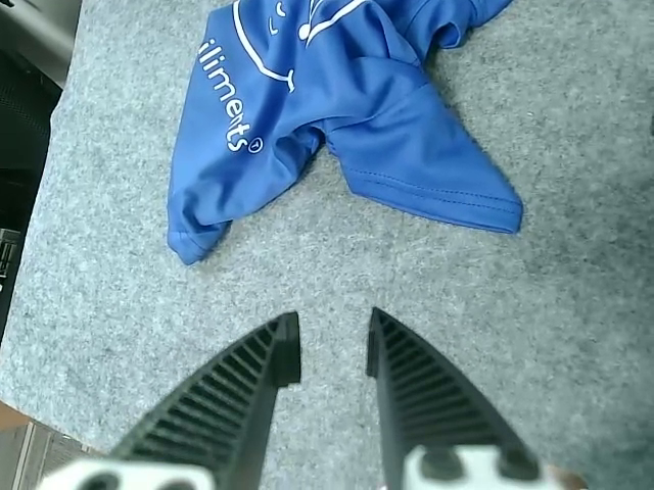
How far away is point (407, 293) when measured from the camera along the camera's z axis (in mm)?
285

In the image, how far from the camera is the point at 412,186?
0.278 m

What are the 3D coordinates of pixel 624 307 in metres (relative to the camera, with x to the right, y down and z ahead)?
(0.155, 0.032, 0.238)

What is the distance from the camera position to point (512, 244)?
265 millimetres

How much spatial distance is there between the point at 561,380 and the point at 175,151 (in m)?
0.299

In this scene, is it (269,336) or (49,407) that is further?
(49,407)

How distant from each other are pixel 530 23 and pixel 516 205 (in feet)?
0.374

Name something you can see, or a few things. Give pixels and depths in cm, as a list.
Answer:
- grey table (572, 338): 24.5 cm
- crumpled blue shirt (337, 113): 26.7 cm

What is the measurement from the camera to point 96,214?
409mm

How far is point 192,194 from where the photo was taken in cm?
32.7

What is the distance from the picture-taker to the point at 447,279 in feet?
0.905

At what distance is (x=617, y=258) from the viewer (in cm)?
24.3

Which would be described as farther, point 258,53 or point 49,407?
point 49,407

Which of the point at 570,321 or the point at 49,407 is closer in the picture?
the point at 570,321

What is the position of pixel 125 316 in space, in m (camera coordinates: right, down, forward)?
(-0.162, 0.058, 0.376)

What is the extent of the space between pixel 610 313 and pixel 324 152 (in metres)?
0.198

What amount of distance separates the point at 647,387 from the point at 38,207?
0.497 metres

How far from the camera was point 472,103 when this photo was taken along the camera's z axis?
0.287m
